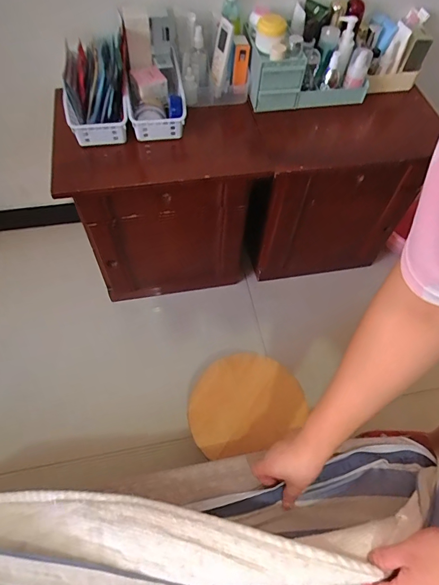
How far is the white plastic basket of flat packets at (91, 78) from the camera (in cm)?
86.0
